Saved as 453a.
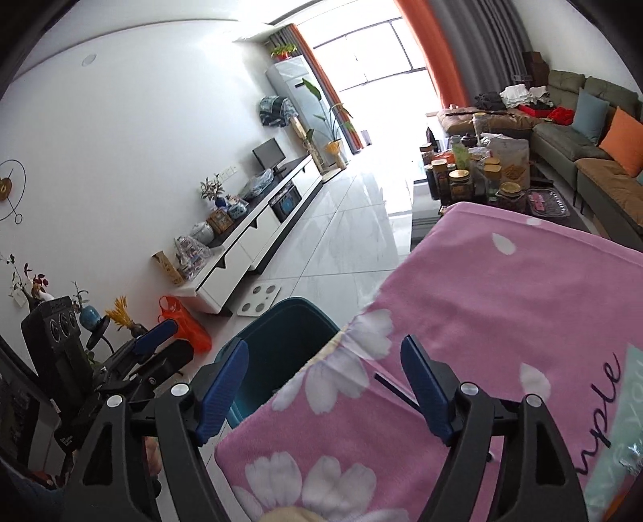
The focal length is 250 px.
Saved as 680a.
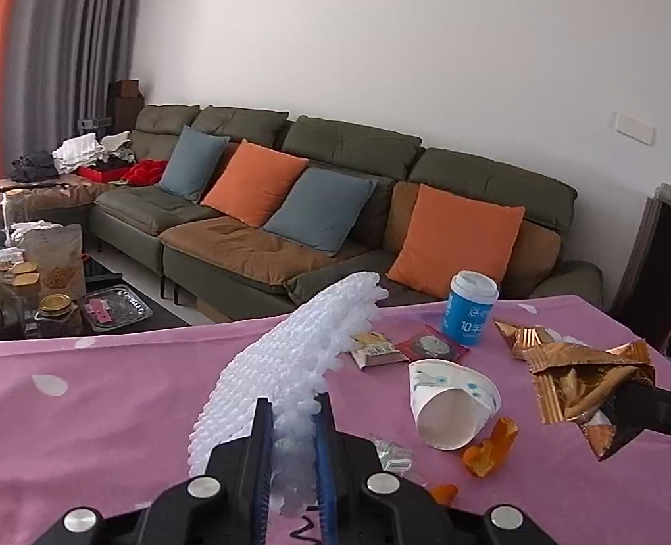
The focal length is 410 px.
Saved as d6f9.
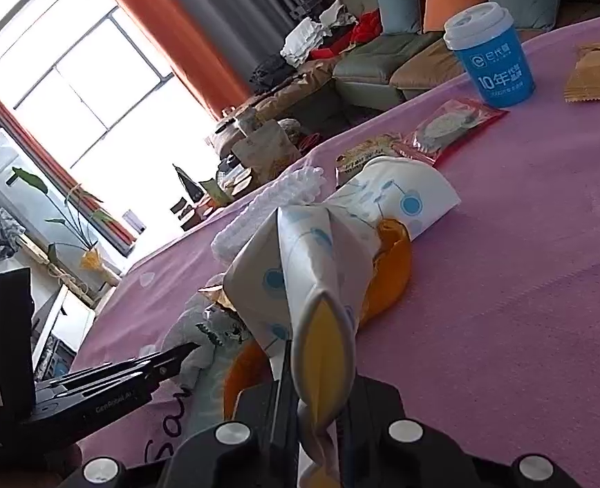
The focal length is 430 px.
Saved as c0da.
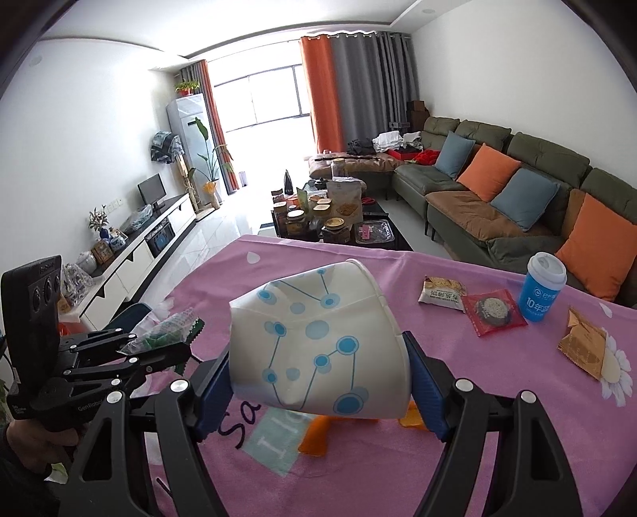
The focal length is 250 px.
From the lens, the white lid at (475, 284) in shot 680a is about 0.44 m away.
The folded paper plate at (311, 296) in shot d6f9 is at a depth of 0.08 m.
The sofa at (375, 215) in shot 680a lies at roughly 1.68 m from the camera.
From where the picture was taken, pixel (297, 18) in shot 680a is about 2.07 m away.
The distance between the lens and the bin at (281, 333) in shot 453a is 0.44 m.
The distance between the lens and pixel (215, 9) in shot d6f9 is 3.31 m.
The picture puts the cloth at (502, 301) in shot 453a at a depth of 0.19 m.
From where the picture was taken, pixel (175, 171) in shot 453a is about 1.60 m away.
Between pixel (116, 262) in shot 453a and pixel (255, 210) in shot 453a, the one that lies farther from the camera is pixel (255, 210) in shot 453a.
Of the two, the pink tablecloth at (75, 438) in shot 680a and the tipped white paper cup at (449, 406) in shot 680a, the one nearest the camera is the pink tablecloth.
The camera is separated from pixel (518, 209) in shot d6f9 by 0.21 m.
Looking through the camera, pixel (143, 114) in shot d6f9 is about 3.97 m away.
